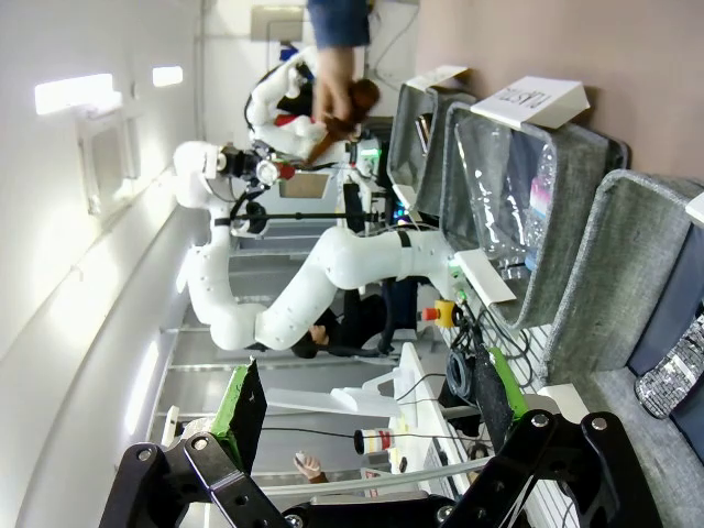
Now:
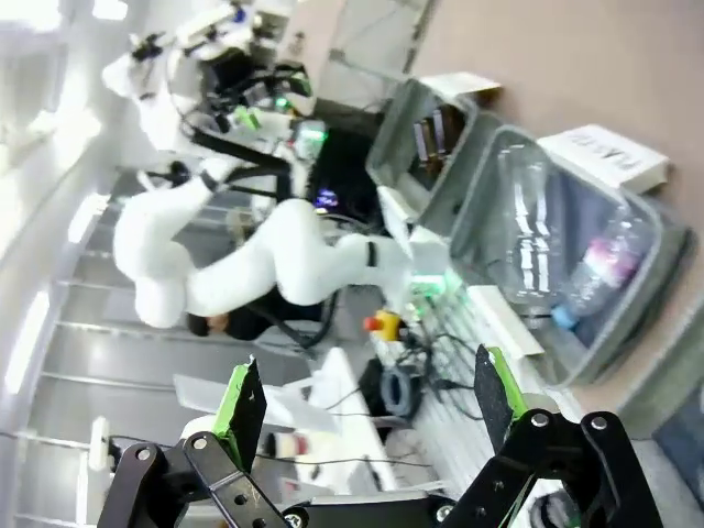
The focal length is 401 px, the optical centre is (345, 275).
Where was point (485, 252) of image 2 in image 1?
[472, 220]
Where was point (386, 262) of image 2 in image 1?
[421, 252]
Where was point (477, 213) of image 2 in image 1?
[456, 188]
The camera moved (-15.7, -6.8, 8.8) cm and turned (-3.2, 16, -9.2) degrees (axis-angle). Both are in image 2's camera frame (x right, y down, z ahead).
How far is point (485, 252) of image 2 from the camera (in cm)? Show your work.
In image 1: (472, 220)
Lens distortion: small
With the camera's turn undone = (472, 220) rotated by (3.2, -16, 9.2) degrees = (365, 212)
Disparity in x = 365 − 485 = -120 px
Pixels from centre = 365 − 345 = 20 px
Depth = (focal length × move right − pixels from centre × move ahead) / disparity = (401 × (-15.7) − 20 × 8.8) / (-120) = (-6295.7 − 176) / (-120) = -6471.7 / (-120) = 53.9 cm
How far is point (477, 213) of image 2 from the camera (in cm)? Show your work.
In image 1: (456, 188)
Lens distortion: small
With the camera's turn undone = (456, 188) rotated by (3.2, -16, 9.2) degrees = (356, 178)
Disparity in x = 356 − 477 = -121 px
Pixels from centre = 356 − 345 = 11 px
Depth = (focal length × move right − pixels from centre × move ahead) / disparity = (401 × (-15.7) − 11 × 8.8) / (-121) = (-6295.7 − 96.8) / (-121) = -6392.5 / (-121) = 52.8 cm
